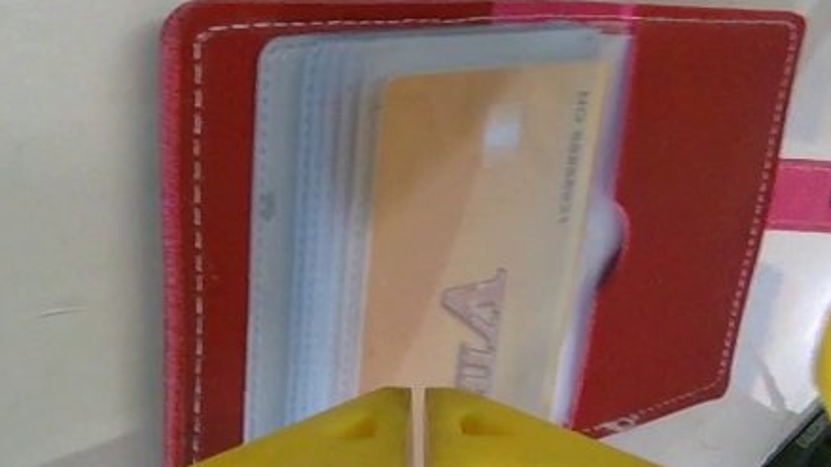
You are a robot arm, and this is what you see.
[request] Give me the in-plane correction for aiming the gripper at the orange-tan credit card near [481, 225].
[reply] 1.0 cm to the right, 0.9 cm up
[request] Please report the distance between the lens and the orange-tan credit card near [481, 225].
[reply] 11.9 cm
